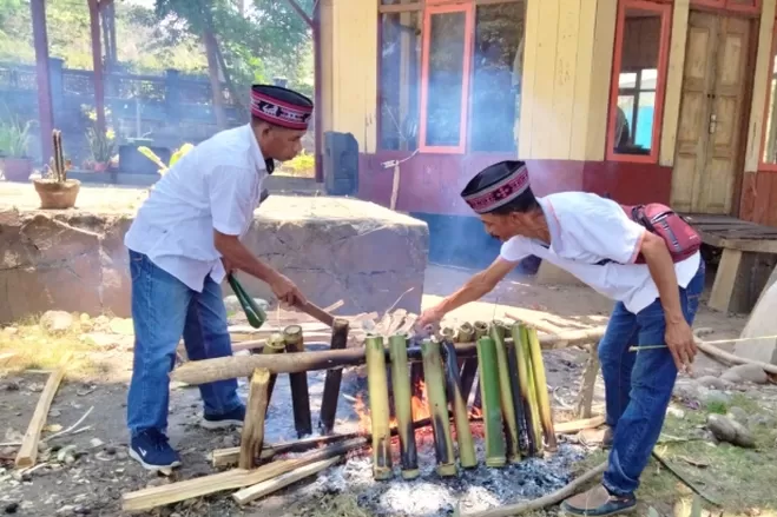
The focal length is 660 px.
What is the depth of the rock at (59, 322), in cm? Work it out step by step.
Edges: (39, 321), (74, 321)
Real size ≈ 27.8 cm
Size in the image = 74 - 39 = 35 px
Depth = focal length × real size / size in the image = 660 × 27.8 / 35 = 524.2 cm
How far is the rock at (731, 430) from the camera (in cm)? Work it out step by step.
Edges: (706, 425), (754, 437)
Real size ≈ 29.5 cm
Size in the image = √((754 - 706)² + (437 - 425)²) = 49 px
Depth = focal length × real size / size in the image = 660 × 29.5 / 49 = 397.3 cm
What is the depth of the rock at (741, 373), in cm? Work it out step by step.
Edges: (720, 376), (768, 376)
Real size ≈ 38.3 cm
Size in the image = 768 - 720 = 48 px
Depth = focal length × real size / size in the image = 660 × 38.3 / 48 = 526.6 cm
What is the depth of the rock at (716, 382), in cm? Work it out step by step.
Edges: (696, 378), (730, 387)
Real size ≈ 27.1 cm
Size in the image = √((730 - 696)² + (387 - 378)²) = 35 px
Depth = focal length × real size / size in the image = 660 × 27.1 / 35 = 511.0 cm
